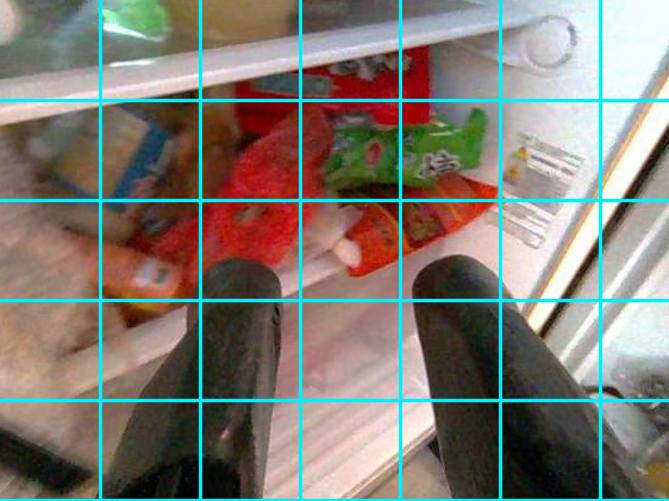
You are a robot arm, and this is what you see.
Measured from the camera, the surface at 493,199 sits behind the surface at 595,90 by 6.4 cm.
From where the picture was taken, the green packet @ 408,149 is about 40.2 cm away.
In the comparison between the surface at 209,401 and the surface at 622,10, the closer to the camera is the surface at 209,401.
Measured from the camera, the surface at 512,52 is 41.9 cm away.
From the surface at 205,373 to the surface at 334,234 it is 32.2 cm.
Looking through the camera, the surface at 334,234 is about 38.4 cm away.
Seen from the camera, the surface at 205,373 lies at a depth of 6.3 cm.
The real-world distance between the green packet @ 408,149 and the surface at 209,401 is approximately 36.4 cm.
